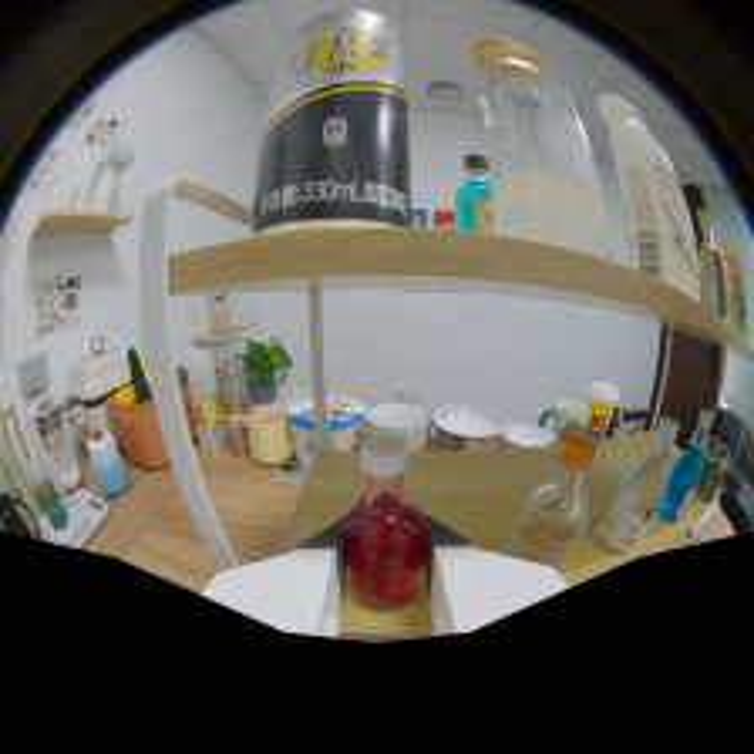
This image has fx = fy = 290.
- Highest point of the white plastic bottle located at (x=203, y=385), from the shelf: 46 mm
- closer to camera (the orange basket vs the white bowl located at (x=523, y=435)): the orange basket
